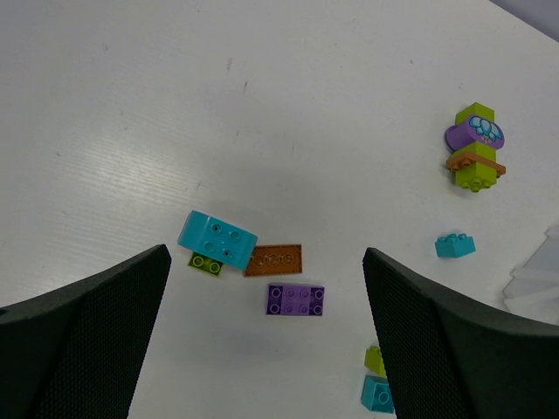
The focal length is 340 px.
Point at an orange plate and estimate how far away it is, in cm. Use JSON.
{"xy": [282, 259], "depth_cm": 36.4}
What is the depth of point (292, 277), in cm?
37.6
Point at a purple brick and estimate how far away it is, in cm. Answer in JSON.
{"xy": [288, 298], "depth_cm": 35.6}
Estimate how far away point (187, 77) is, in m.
0.35
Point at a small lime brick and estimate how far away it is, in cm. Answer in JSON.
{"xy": [373, 360], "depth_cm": 38.6}
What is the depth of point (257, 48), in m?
0.38
